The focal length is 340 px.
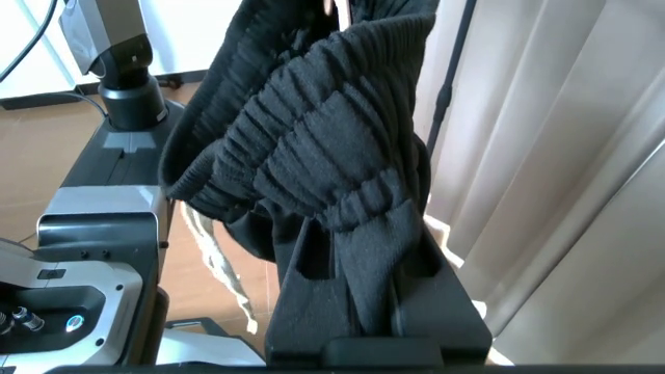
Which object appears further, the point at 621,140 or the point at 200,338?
the point at 200,338

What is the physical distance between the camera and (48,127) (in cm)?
221.9

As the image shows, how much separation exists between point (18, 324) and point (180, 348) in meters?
0.675

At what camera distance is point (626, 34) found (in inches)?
20.29

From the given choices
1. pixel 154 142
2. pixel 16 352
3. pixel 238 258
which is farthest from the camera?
pixel 238 258

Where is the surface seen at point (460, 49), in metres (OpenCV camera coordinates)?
(0.372, -0.398, 0.940)

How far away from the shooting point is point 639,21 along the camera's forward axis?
19.36 inches

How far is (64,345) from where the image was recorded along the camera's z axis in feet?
1.125

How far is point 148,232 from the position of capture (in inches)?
17.76

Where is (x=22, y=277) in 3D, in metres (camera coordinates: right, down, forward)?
(-0.345, 0.099, 0.367)

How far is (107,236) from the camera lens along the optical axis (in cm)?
44.1

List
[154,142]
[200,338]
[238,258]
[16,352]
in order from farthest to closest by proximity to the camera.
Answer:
[238,258] > [200,338] > [154,142] > [16,352]

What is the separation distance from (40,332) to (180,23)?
7.873 ft

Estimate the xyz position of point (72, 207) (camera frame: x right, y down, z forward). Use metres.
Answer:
(-0.349, 0.024, 0.444)

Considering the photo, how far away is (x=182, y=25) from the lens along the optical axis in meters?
2.257

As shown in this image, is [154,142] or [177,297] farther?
[177,297]

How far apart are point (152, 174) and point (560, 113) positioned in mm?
779

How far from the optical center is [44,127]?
2.219 metres

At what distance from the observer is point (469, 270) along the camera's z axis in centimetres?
127.9

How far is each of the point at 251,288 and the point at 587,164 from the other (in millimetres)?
1190

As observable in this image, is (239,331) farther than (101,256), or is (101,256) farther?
(239,331)

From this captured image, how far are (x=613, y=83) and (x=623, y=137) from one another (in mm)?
99

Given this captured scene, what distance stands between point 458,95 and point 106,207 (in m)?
0.987
